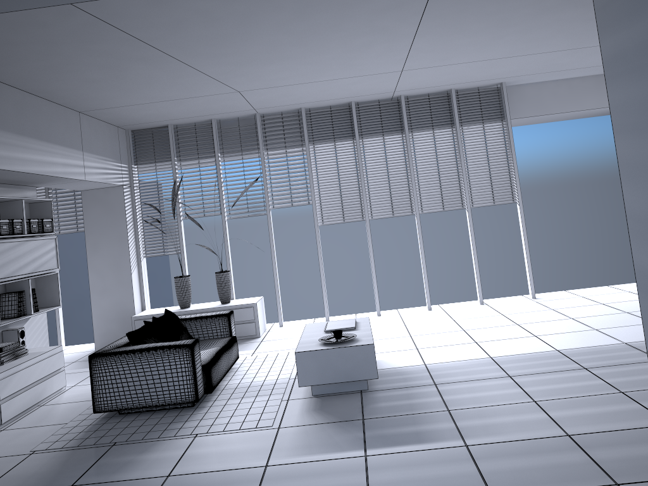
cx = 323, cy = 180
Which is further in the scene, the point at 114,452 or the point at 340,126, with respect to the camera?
the point at 340,126

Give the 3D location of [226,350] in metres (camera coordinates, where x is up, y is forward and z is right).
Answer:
(-1.65, 5.41, -0.95)

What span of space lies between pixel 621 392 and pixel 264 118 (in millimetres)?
5695

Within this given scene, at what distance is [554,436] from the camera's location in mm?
3305

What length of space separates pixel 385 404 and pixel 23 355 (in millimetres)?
3595

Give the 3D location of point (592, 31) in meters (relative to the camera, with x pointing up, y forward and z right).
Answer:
(1.57, 5.85, 2.82)

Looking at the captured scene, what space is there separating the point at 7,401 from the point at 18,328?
1155 mm

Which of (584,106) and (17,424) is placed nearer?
(17,424)

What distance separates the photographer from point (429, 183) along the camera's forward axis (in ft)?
26.2

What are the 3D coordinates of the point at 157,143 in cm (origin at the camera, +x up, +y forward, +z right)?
(54, 818, -244)

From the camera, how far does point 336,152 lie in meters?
8.07

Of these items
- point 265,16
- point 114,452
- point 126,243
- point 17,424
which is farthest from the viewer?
point 126,243

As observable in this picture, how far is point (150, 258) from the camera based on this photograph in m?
19.0

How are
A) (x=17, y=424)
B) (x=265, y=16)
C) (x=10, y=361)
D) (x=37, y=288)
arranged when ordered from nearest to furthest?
(x=265, y=16)
(x=17, y=424)
(x=10, y=361)
(x=37, y=288)

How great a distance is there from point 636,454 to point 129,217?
6.65 metres

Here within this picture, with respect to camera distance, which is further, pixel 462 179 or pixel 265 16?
pixel 462 179

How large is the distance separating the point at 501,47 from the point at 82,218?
6.22 metres

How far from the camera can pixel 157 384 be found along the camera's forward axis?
457cm

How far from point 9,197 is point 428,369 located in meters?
4.45

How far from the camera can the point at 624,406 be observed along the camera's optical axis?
11.9 feet

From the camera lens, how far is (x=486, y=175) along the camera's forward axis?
7.96 meters

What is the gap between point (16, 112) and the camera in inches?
213

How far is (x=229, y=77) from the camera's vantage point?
19.6 feet
